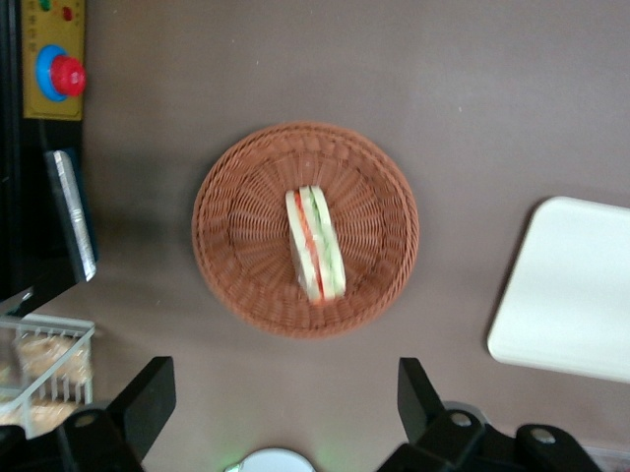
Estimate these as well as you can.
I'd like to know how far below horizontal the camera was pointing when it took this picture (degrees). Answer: 73 deg
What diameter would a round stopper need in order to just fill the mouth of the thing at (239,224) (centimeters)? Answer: 27 cm
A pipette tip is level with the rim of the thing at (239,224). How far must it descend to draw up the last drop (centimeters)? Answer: 4 cm
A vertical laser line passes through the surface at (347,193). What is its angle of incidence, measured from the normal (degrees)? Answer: 3 deg
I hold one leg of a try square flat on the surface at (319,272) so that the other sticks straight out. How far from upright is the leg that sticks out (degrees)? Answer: 42 deg
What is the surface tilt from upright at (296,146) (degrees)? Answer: 41 deg
